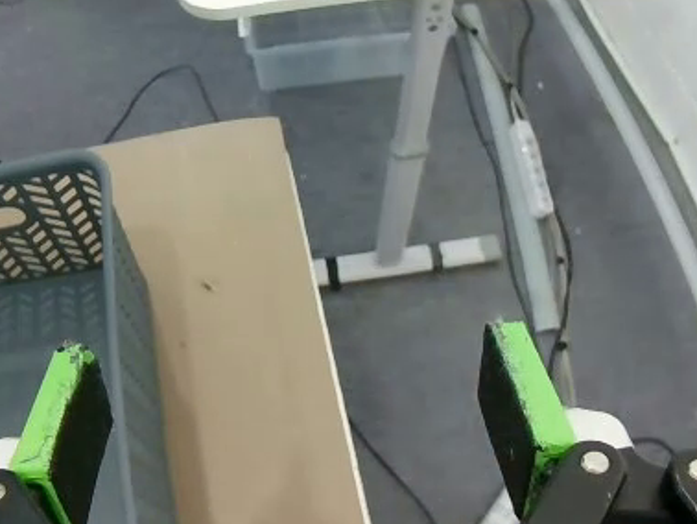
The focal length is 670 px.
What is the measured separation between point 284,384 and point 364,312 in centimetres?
97.6

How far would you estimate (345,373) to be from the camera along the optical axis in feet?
4.402

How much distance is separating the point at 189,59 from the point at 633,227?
47.70 inches

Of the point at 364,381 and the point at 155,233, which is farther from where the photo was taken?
the point at 364,381

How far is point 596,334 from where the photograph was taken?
138.3 cm

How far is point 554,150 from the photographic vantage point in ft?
5.246

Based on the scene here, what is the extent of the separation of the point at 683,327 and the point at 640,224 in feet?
0.891

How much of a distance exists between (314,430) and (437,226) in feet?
3.694

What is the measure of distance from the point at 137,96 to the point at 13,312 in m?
1.329

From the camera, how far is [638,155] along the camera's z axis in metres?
1.577

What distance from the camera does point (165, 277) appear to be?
45.9 centimetres

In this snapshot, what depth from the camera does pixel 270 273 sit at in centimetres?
46.3

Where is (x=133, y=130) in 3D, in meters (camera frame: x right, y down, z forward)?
(-0.535, -0.325, 1.598)

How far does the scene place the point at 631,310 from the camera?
140.9 centimetres

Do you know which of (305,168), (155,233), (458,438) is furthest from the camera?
(305,168)

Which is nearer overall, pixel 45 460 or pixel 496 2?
pixel 45 460

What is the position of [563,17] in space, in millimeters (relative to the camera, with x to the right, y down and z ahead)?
(636, -699, 1805)

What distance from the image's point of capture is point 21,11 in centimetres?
179.2

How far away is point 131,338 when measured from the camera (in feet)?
1.161

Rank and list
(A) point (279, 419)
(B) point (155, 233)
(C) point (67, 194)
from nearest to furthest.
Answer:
(C) point (67, 194) → (A) point (279, 419) → (B) point (155, 233)

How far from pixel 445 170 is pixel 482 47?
41.9cm

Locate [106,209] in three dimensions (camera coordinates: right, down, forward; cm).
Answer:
(-12.6, -2.6, 33.4)

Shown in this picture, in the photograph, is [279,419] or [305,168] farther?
[305,168]
